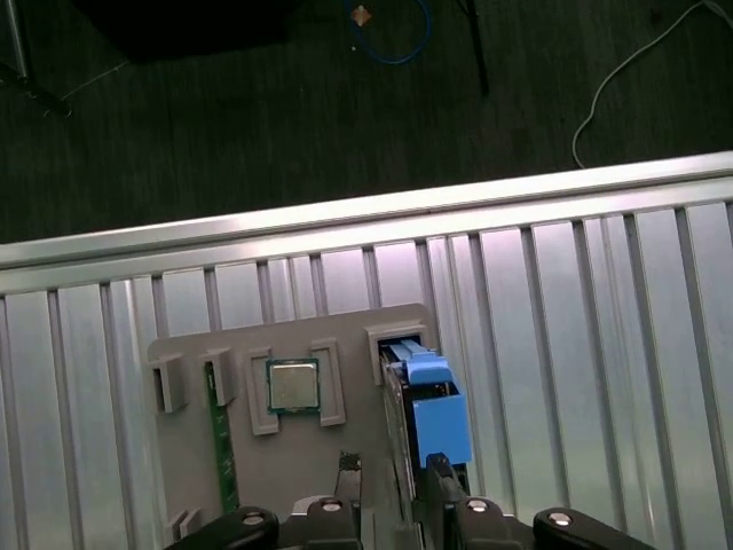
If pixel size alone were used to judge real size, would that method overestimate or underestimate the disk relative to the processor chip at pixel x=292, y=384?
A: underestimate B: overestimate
B
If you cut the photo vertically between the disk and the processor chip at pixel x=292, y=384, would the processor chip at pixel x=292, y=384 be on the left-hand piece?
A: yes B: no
A
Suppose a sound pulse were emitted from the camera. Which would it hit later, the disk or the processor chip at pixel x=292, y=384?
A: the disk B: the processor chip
B
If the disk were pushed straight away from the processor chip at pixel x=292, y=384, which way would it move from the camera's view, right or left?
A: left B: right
B
